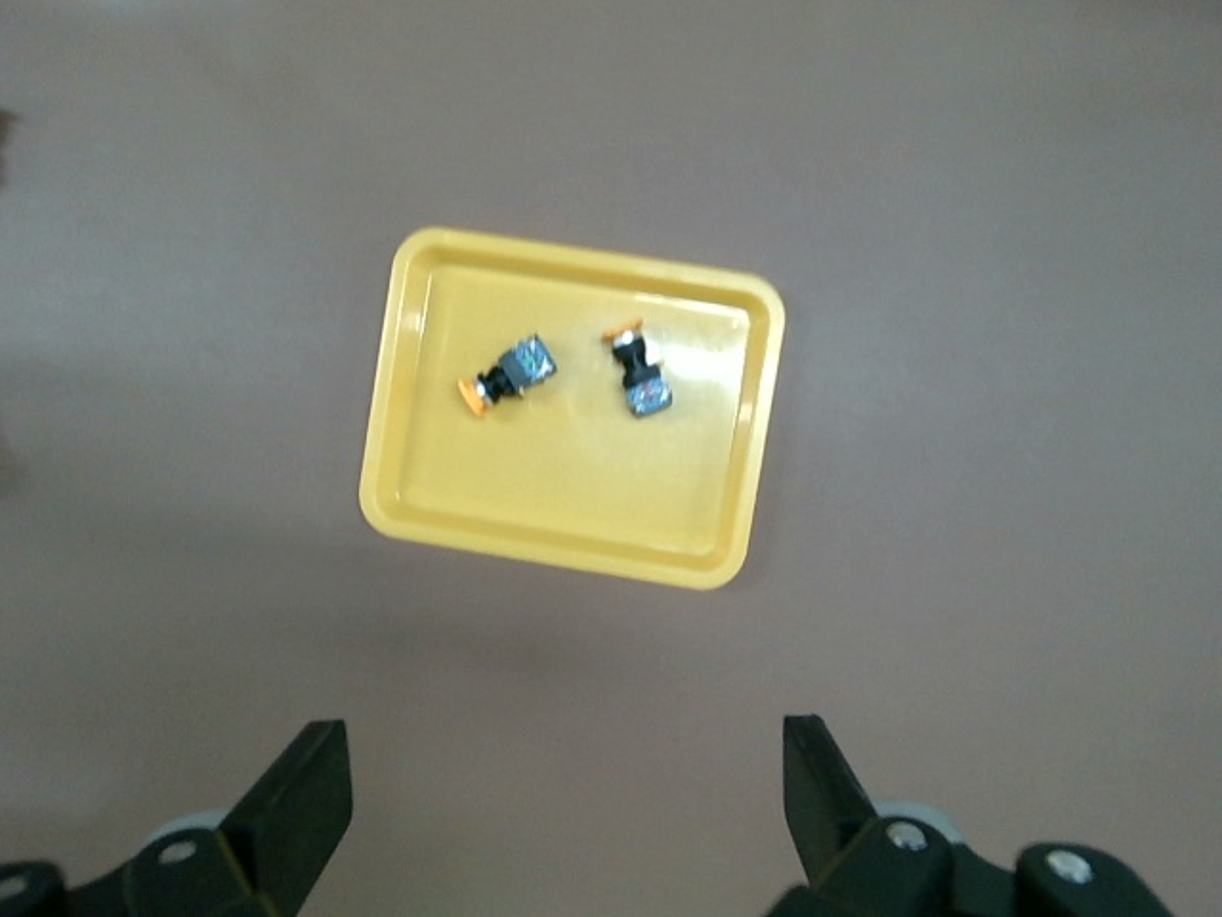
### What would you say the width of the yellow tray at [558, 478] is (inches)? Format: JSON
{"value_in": 13.0}

